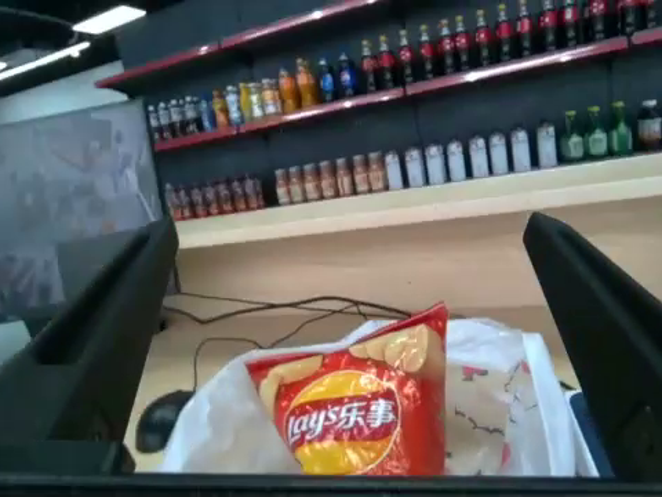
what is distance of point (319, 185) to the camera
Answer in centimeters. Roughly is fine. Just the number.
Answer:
193
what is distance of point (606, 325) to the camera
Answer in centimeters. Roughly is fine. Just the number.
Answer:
9
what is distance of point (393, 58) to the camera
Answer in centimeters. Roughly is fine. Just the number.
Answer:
175
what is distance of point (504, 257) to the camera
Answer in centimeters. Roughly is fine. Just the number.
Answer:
61
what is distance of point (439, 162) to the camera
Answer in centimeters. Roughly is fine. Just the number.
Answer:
175
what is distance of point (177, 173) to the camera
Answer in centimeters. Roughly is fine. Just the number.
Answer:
221
